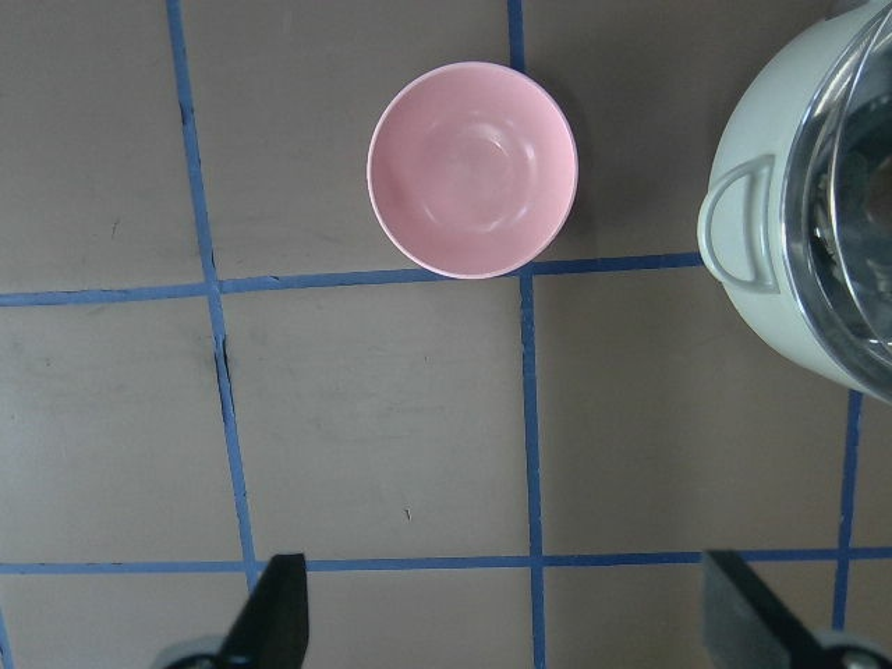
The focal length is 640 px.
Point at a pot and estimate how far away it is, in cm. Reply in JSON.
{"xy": [795, 226], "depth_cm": 33.5}
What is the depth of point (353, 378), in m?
0.500
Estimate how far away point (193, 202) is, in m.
0.481
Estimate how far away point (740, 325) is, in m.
0.471
